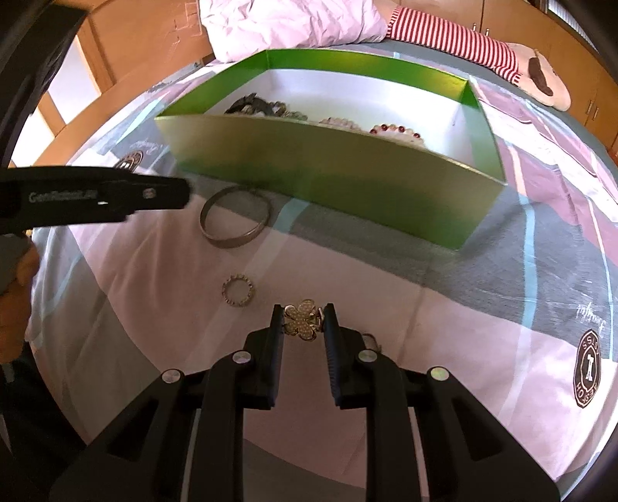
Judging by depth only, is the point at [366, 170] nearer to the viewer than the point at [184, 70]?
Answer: Yes.
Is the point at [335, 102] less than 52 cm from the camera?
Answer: Yes.
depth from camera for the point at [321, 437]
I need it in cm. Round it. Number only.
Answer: 10
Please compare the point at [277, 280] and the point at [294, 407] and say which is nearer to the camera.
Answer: point at [294, 407]
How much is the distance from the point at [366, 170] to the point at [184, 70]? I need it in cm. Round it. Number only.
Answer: 68
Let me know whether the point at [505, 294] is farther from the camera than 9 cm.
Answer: Yes.
